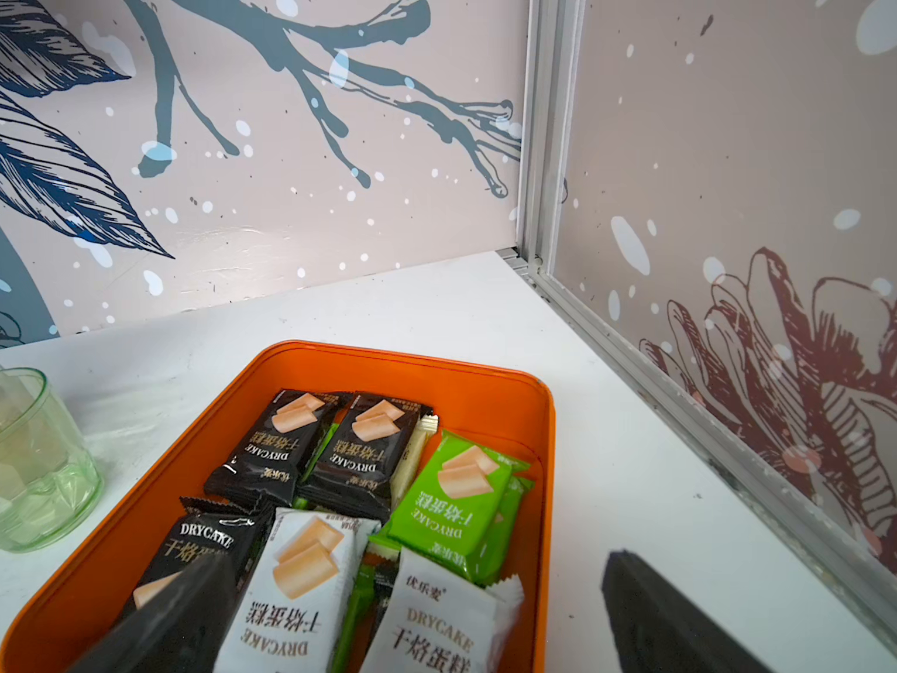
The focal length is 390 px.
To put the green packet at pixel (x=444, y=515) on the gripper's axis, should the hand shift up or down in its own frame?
Down
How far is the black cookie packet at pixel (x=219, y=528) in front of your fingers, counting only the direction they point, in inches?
Approximately 2.9 in
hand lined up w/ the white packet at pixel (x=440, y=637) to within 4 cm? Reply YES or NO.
NO
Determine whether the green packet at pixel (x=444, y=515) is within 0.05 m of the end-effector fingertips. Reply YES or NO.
NO
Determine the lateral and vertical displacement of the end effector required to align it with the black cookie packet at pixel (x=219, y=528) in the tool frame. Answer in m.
0.096 m left / 0.073 m down
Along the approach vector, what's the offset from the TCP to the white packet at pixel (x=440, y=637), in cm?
Approximately 2.5 cm
